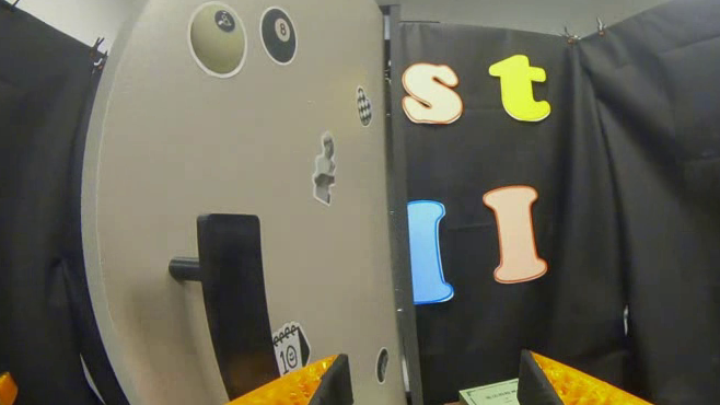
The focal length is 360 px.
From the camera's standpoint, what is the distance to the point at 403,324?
40.2 centimetres

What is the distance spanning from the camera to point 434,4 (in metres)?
1.117

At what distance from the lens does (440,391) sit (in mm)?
804

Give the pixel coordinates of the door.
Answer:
(243, 139)

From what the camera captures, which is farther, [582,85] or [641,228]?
[582,85]

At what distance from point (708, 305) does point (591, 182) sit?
0.534 m

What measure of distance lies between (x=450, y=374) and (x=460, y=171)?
638 mm

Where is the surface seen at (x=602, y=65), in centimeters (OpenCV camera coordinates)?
(74.0, -51.8, 82.7)

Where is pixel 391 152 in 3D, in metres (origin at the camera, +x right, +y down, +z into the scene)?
(0.037, -0.070, 0.422)

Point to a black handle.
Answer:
(231, 299)

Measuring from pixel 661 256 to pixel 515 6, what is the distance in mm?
1189

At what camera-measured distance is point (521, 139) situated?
91.0 cm

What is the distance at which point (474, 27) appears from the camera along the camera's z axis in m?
1.000

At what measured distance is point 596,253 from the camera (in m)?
0.794

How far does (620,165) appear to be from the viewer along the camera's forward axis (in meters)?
0.774

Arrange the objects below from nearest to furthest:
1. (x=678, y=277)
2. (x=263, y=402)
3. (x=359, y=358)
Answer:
(x=263, y=402), (x=359, y=358), (x=678, y=277)

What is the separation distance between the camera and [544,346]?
80.7cm

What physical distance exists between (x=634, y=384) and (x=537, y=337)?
37.2 cm

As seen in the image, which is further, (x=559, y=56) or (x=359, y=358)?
(x=559, y=56)
